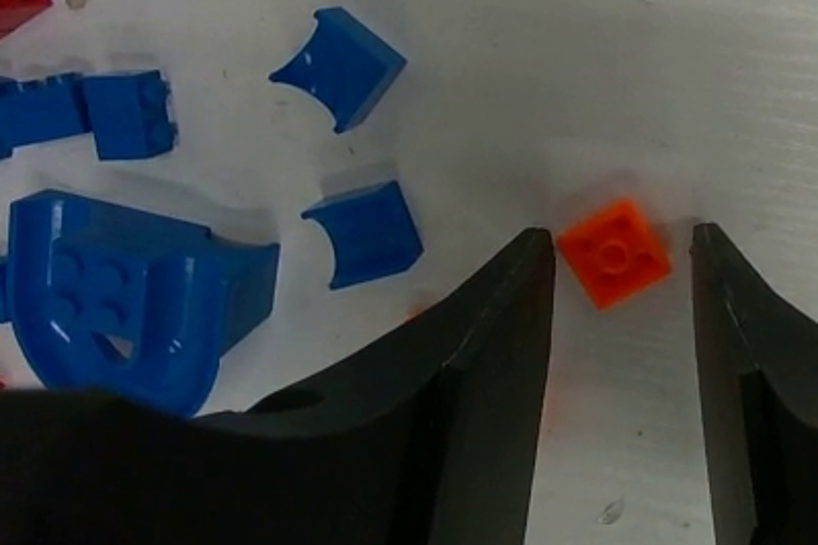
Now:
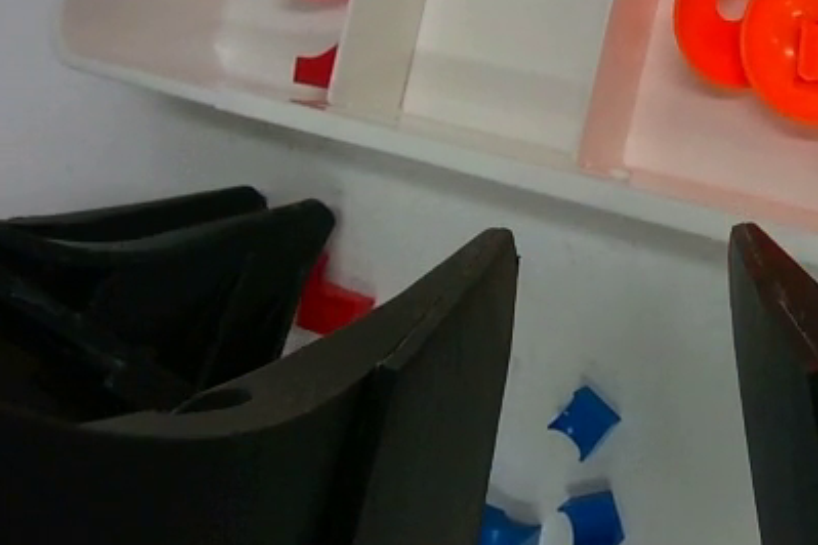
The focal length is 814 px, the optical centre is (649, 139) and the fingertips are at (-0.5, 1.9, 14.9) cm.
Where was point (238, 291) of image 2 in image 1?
out of view
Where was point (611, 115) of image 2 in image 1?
out of view
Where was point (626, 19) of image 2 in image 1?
out of view
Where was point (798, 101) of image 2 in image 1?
out of view
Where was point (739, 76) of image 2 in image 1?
out of view
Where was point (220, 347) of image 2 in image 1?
out of view
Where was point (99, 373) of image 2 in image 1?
out of view
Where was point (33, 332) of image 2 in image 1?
out of view
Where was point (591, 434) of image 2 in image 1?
[353, 88]
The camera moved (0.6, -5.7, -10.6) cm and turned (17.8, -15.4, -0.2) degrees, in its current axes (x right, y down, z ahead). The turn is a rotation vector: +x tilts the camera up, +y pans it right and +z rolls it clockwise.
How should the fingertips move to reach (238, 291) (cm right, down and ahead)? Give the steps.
Match in image 1: out of view, so can't triangulate
Depth ≈ 25.1 cm
Right of the camera ≈ -12.8 cm
Down from the camera ≈ 4.8 cm
Offset = (right, down, depth) - fingertips = (-12.8, 4.8, 25.1) - (-0.5, 1.9, 14.9) = (-12.3, 2.9, 10.2) cm
Between the fingers? no
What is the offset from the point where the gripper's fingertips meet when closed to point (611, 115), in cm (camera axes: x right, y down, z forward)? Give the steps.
Match in image 1: out of view, so can't triangulate
Depth ≈ 24.3 cm
Right of the camera = (x - centre x) * depth / focal length = (611 - 649) * 24.3 / 814 = -1.1 cm
Down from the camera = (y - centre y) * depth / focal length = (115 - 139) * 24.3 / 814 = -0.7 cm
Offset = (right, down, depth) - fingertips = (-1.1, -0.7, 24.3) - (-0.5, 1.9, 14.9) = (-0.6, -2.6, 9.4) cm
Between the fingers? no
